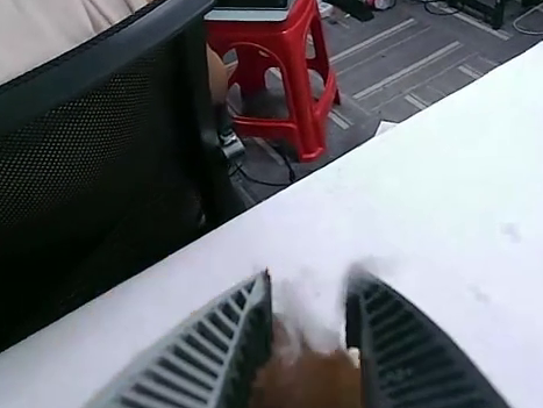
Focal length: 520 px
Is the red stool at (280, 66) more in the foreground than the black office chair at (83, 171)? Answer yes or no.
No.

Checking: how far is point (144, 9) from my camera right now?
38.6 centimetres.

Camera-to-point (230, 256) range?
45.1 centimetres.

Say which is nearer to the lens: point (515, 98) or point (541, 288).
Point (541, 288).

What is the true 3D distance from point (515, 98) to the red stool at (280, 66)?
91.9 centimetres.

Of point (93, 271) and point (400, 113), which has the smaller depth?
Point (93, 271).

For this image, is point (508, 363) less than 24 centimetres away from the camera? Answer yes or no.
No.

